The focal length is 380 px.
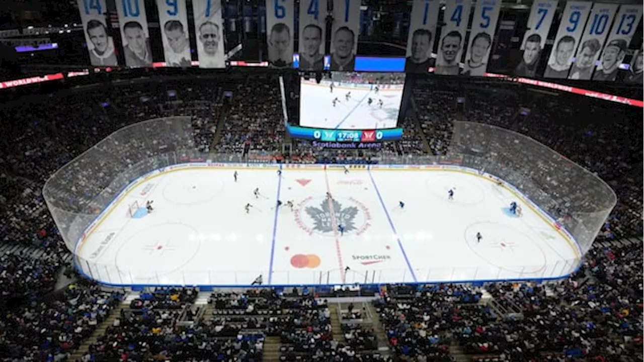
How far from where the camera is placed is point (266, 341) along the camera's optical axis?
1173 centimetres

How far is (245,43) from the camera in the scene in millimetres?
19938

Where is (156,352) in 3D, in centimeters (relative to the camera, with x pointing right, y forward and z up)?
(-466, 1080, -482)

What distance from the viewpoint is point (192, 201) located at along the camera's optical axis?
2159cm

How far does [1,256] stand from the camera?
1545 cm

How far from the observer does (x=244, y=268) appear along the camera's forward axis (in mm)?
16359

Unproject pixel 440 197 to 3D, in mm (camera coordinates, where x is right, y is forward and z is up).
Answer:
(7196, 23328, -1024)

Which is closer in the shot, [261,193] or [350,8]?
[350,8]

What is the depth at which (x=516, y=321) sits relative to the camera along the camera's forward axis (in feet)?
42.7

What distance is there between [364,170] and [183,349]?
60.4 feet

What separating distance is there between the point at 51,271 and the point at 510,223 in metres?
21.6

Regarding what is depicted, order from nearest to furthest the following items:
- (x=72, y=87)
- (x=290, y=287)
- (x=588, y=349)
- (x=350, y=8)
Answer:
(x=588, y=349) < (x=290, y=287) < (x=350, y=8) < (x=72, y=87)

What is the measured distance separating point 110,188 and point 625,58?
31097 mm

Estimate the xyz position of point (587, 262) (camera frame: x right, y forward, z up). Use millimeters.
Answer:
(12093, 17469, -3695)

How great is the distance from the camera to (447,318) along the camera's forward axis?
12898 millimetres

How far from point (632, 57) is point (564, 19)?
5302mm

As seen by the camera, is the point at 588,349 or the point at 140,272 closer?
the point at 588,349

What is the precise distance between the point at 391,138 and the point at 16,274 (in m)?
20.8

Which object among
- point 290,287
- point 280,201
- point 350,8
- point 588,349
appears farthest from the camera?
point 280,201

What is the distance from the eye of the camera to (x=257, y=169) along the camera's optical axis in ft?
86.2

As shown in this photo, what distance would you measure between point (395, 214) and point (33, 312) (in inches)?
640

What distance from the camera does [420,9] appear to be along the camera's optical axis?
1855cm

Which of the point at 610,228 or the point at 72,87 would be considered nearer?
the point at 610,228
